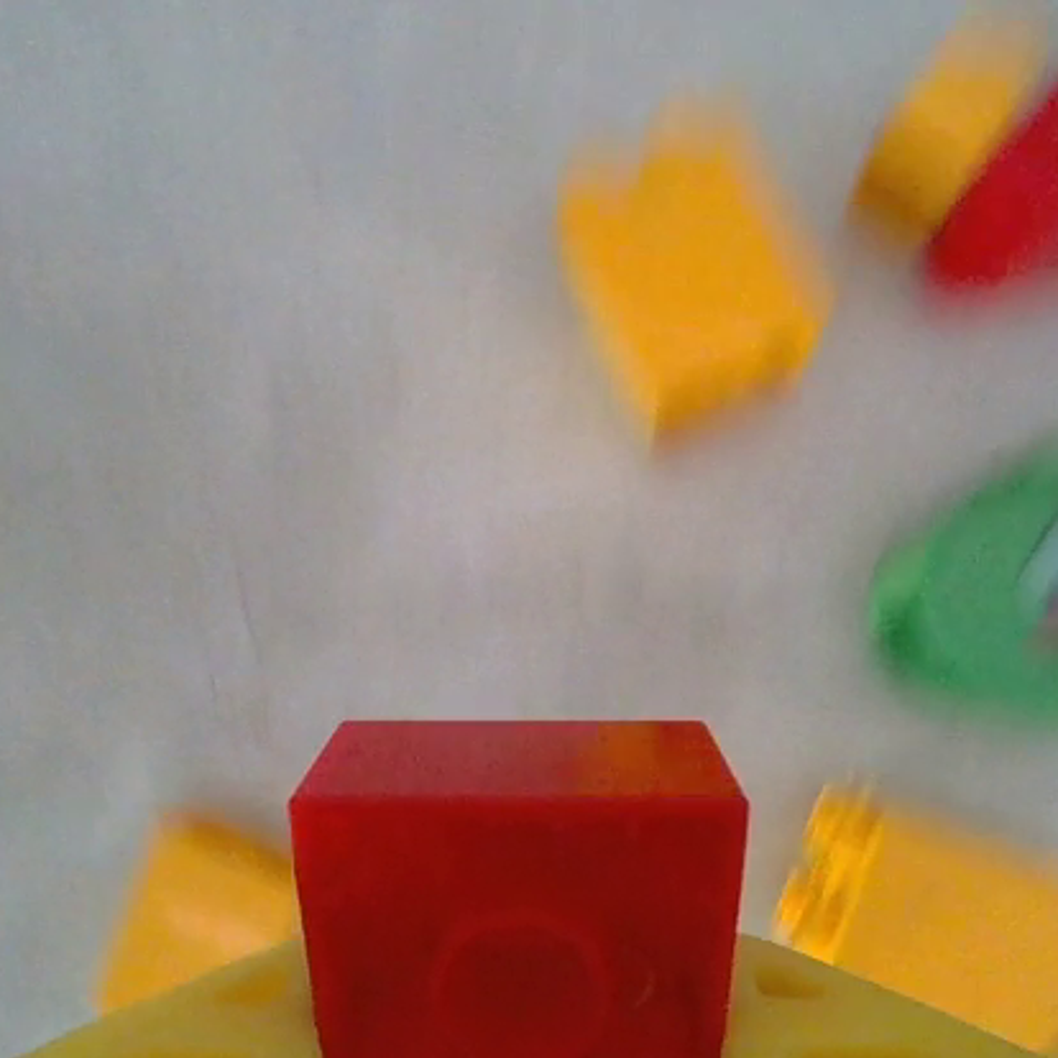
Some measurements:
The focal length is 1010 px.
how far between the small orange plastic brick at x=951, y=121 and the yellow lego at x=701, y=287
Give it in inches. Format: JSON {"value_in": 2}
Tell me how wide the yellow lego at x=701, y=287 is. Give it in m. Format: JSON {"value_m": 0.04}
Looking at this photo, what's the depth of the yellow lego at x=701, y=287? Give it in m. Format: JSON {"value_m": 0.16}
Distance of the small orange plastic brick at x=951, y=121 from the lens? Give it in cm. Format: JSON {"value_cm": 16}
